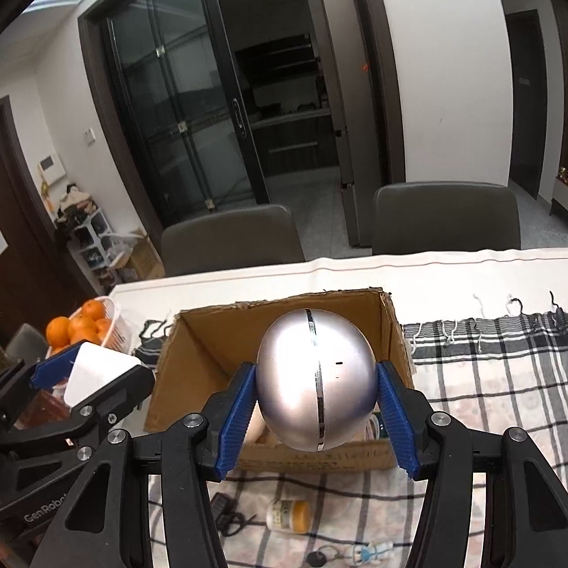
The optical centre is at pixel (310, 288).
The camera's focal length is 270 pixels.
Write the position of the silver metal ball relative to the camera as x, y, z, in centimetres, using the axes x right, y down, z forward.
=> 0.1, 3.1, 9.9
